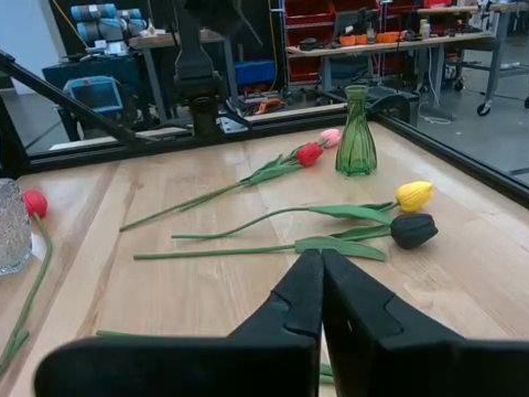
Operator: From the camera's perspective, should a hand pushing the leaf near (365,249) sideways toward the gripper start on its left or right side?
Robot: right
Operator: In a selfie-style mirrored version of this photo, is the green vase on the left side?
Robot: yes
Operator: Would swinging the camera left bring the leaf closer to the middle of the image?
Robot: no
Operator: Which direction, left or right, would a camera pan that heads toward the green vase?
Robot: right
